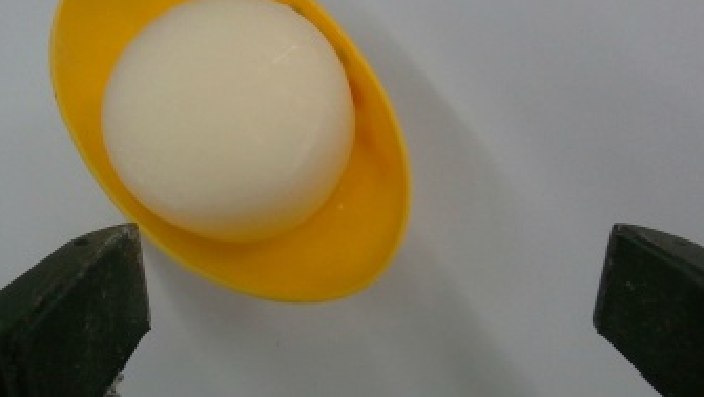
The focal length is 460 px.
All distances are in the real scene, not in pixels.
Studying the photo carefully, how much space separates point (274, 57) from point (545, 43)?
118mm

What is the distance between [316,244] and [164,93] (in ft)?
0.191

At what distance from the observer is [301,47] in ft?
0.388

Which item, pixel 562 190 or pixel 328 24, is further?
pixel 562 190

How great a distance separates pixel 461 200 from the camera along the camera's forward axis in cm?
16.6

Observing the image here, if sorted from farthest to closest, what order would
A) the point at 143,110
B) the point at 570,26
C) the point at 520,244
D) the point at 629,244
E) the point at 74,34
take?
the point at 570,26 > the point at 520,244 > the point at 74,34 > the point at 143,110 > the point at 629,244

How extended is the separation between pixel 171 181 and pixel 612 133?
151mm

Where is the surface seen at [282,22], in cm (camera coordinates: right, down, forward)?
(-1.8, -4.7, 12.1)

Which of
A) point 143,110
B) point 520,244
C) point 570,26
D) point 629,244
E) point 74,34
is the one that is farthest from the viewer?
point 570,26

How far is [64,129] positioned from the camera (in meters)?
0.186

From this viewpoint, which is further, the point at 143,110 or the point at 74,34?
the point at 74,34

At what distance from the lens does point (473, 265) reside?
15.9cm

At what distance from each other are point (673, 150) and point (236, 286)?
6.18 inches

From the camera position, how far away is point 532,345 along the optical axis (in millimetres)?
150

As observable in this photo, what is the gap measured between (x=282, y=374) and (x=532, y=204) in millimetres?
105

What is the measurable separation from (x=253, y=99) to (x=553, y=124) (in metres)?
0.115

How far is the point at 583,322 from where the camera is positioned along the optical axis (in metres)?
0.151

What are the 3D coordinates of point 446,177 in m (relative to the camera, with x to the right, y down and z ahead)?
(0.034, -0.008, 0.168)

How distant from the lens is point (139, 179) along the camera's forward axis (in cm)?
11.3

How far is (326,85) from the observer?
4.59 inches

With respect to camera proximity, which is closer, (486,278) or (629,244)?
(629,244)

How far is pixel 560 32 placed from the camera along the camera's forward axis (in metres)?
0.182

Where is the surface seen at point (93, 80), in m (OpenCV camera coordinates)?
(-0.079, -0.036, 0.136)
